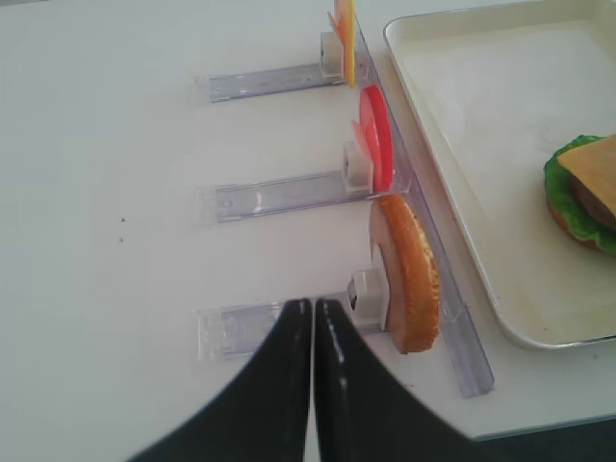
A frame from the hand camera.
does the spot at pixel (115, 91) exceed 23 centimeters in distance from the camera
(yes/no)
Yes.
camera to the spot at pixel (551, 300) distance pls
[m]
0.320
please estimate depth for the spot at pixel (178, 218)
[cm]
39.6
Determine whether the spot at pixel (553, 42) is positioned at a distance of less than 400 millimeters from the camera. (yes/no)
No.
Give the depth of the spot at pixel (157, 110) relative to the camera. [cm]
47.8
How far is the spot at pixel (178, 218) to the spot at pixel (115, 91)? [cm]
19.0
